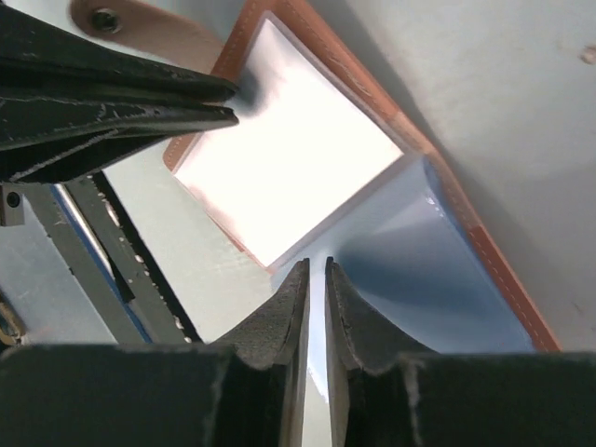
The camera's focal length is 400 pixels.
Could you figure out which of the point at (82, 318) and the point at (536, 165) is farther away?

the point at (82, 318)

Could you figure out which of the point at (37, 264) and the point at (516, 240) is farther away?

the point at (37, 264)

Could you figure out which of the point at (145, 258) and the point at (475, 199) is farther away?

the point at (145, 258)

